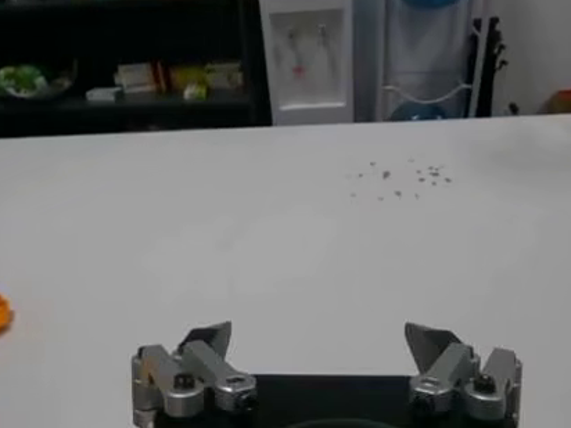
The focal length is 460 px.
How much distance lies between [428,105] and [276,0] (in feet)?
2.171

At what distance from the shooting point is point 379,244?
0.423 metres

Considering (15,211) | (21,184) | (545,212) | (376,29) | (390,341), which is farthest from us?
(376,29)

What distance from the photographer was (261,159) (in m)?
0.590

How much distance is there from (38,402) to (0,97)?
2008 millimetres

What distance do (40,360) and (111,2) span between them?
1.630m

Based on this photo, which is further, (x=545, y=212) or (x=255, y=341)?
(x=545, y=212)

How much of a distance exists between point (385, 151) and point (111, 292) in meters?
0.363

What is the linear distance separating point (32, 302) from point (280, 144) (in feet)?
1.156

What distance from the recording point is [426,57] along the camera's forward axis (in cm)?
186.1

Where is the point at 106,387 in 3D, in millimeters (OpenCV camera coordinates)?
(-127, 122, 319)

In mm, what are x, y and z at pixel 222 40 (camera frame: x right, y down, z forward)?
(-262, -719, 1909)

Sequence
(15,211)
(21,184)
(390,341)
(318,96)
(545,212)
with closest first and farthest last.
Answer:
(390,341), (545,212), (15,211), (21,184), (318,96)

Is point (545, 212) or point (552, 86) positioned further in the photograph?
point (552, 86)

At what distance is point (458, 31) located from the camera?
1.798 metres

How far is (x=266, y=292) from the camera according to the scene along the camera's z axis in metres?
0.383

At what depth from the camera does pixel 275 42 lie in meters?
1.543

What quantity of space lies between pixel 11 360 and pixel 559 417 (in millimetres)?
386

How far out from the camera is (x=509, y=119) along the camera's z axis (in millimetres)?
621

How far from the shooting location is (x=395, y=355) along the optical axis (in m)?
0.317

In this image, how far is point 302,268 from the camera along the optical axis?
406 millimetres

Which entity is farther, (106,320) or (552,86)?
(552,86)

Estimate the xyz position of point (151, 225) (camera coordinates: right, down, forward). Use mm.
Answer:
(-142, 12, 486)
